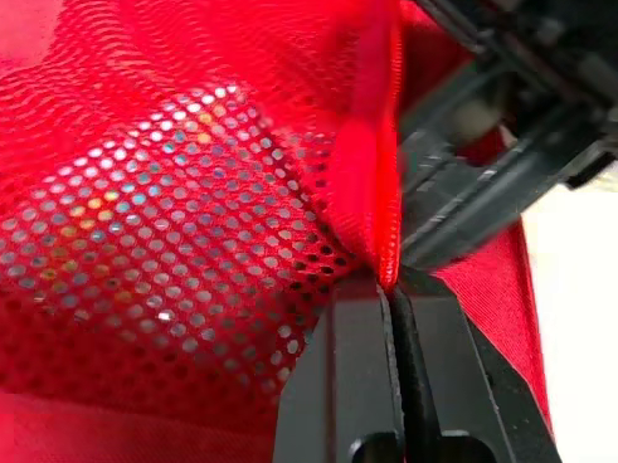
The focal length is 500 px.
Query: Please compare pixel (521, 108) and pixel (556, 24) and say which is nearer to the camera.
(A) pixel (556, 24)
(B) pixel (521, 108)
Result: (A)
Query: Which is more close to camera, pixel (107, 405) or pixel (476, 82)?
(A) pixel (476, 82)
(B) pixel (107, 405)
Result: (B)
Query: What is the direct line distance between pixel (476, 82) and pixel (324, 86)?
(A) 3.9 cm
(B) 1.0 cm
(C) 7.9 cm
(D) 1.9 cm
Result: (A)
Query: From where this photo was taken, how far away is pixel (324, 86)?
(A) 23.9 cm
(B) 43.0 cm
(C) 13.2 cm
Result: (C)
Query: Give an estimate of the distance between pixel (275, 225) and pixel (521, 108).
(A) 7.1 cm
(B) 10.3 cm
Result: (A)
Query: What distance separates pixel (38, 53) from the camera?
(A) 22.1 cm
(B) 14.6 cm
(C) 9.6 cm
Result: (B)
Query: Say the depth of pixel (275, 225).
(A) 11.1 cm
(B) 5.2 cm
(C) 23.6 cm
(D) 50.5 cm
Result: (A)
